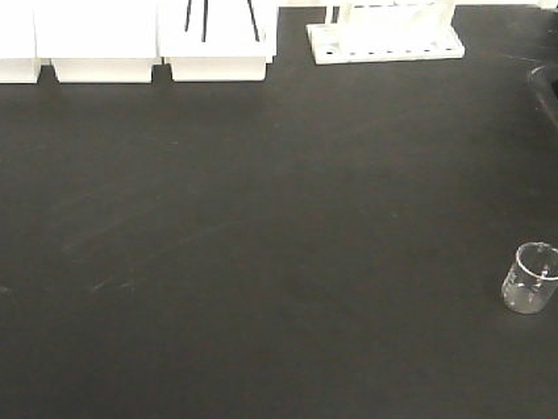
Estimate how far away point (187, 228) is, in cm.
72.2
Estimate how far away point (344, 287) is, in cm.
66.8
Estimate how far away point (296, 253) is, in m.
0.699
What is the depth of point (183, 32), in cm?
99.3
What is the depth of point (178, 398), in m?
0.586
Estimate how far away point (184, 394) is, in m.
0.590
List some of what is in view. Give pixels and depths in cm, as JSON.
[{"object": "clear glass beaker", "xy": [528, 286], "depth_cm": 66.1}]
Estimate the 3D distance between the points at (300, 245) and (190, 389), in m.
0.212
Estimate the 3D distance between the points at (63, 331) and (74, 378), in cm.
5.4
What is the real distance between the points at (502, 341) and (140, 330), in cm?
35.4
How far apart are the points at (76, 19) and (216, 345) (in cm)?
64.0
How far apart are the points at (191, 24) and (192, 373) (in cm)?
63.5
